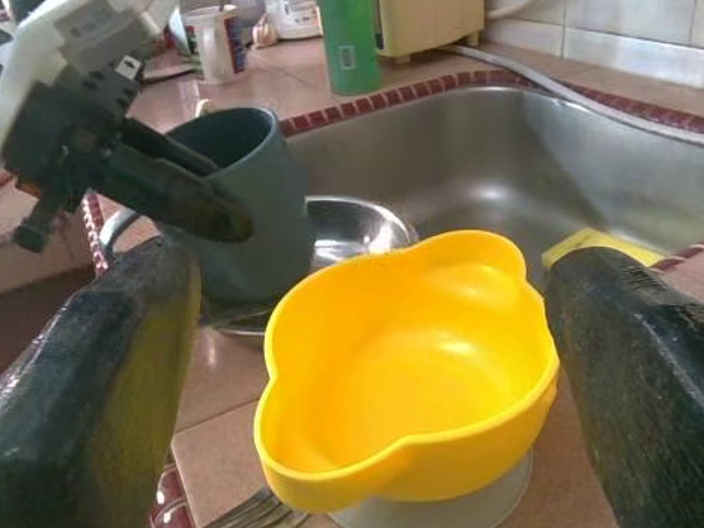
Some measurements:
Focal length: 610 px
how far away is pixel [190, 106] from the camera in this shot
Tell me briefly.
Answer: Somewhere near 29.6 inches.
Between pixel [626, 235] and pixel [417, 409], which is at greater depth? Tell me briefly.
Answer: Pixel [626, 235] is the farther one.
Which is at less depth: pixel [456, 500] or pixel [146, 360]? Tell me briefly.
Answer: I'd say pixel [146, 360].
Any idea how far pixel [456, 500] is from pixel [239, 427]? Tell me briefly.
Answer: The distance is about 4.4 inches.
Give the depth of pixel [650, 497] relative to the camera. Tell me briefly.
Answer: 2.8 inches.
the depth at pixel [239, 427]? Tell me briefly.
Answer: That's 11.3 inches.
